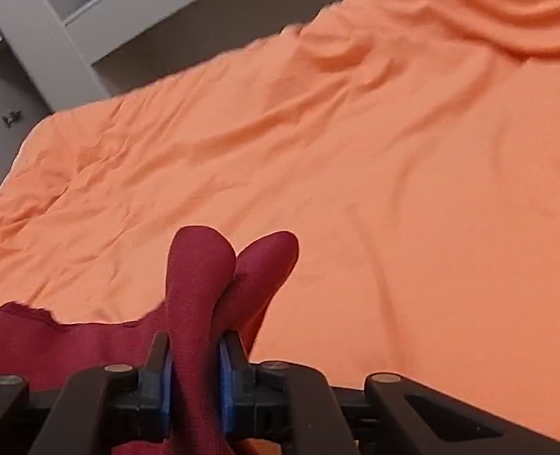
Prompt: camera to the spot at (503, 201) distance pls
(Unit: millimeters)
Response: ~381 mm

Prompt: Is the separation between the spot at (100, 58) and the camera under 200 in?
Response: yes

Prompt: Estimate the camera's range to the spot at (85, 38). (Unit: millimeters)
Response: ~1748 mm

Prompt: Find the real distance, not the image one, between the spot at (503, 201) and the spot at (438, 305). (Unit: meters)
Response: ~0.111 m

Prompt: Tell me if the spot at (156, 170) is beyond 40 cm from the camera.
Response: yes

